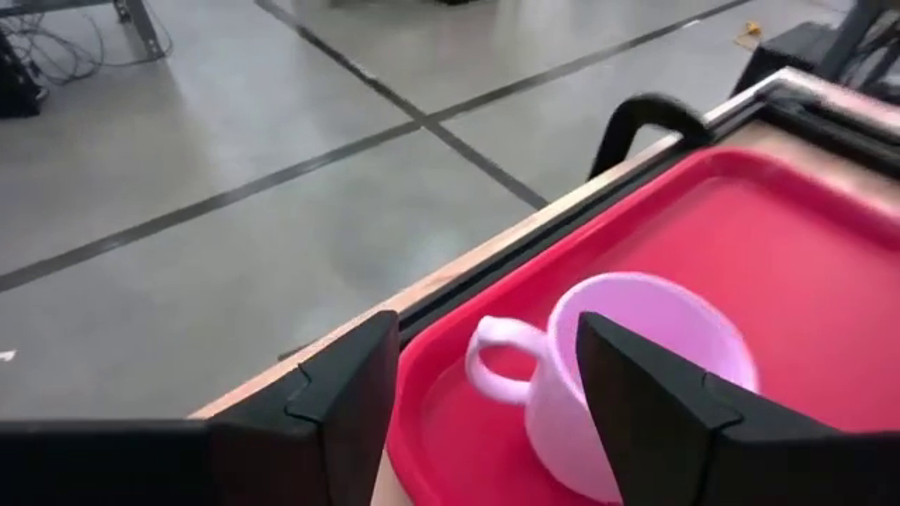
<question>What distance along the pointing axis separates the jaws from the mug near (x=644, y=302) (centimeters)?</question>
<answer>10.8</answer>
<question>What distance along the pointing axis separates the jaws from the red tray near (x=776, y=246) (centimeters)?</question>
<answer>26.7</answer>
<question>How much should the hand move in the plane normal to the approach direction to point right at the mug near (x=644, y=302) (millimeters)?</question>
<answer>right 85 / down 43</answer>
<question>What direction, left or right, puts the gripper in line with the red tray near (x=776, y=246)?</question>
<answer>right</answer>
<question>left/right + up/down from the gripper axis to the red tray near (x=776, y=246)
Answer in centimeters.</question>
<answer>right 26.3 / down 6.6</answer>
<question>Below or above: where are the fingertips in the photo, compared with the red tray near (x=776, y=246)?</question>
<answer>below</answer>
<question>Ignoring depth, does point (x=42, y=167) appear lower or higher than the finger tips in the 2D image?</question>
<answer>higher</answer>
